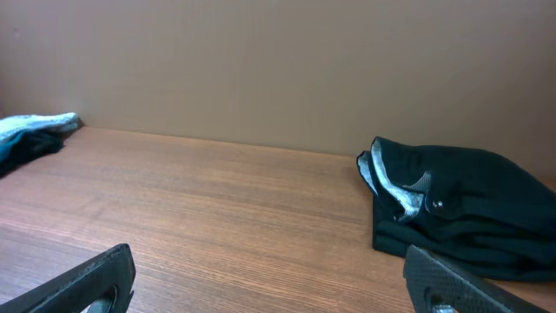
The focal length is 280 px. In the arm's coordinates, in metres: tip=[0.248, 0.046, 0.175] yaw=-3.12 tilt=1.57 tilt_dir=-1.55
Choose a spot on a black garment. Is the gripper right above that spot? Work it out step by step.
Black garment: at (460, 209)
Going straight down, the gripper lands: below the image
Error right in the image ≈ 0.241 m
Error up in the image ≈ 0.233 m
Image right, in the arm's axes = (cos(yaw), sin(yaw)) = (cos(-3.12), sin(-3.12)) = (-1.000, -0.022)
Image up, in the arm's axes = (-sin(yaw), cos(yaw)) = (0.022, -1.000)
Move = error right * image right + error up * image up = 0.241 * (-1.000, -0.022) + 0.233 * (0.022, -1.000) = (-0.236, -0.238) m
Goal = tip + move = (0.248, 0.046) + (-0.236, -0.238) = (0.012, -0.192) m
Length of the move = sqrt((-0.236)^2 + (-0.238)^2) = 0.335 m
Lined up (within 0.02 m)? 0.335 >= 0.02, so no
